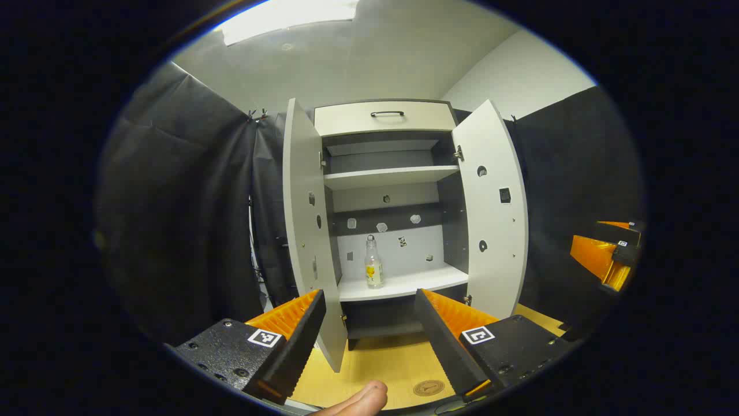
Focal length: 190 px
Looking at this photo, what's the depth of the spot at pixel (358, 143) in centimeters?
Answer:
65.1 centimeters
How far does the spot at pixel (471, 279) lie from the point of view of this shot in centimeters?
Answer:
50.5 centimeters
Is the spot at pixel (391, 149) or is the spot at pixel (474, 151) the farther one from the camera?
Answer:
The spot at pixel (391, 149)
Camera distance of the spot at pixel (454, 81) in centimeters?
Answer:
159.8 centimeters
